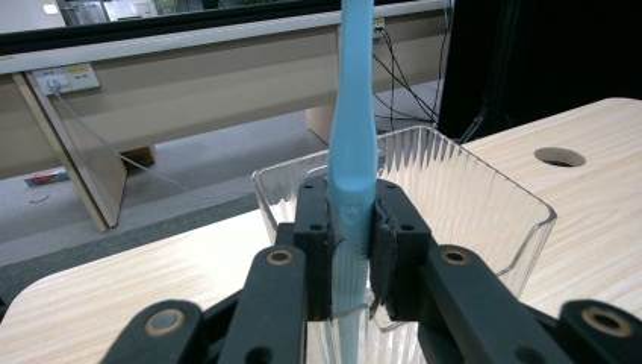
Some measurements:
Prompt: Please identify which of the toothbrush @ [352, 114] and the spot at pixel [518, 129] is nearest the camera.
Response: The toothbrush @ [352, 114]

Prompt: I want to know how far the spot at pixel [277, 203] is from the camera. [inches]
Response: Roughly 7.0 inches

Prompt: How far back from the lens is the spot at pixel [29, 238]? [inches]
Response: Roughly 59.7 inches

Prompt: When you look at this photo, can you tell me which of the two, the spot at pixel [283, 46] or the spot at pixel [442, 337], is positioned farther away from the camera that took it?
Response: The spot at pixel [283, 46]

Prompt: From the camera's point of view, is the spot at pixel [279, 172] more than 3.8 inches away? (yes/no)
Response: Yes

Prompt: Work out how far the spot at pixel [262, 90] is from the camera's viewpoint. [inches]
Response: Roughly 58.0 inches

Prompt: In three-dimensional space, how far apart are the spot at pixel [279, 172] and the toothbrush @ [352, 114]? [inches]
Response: Roughly 3.8 inches

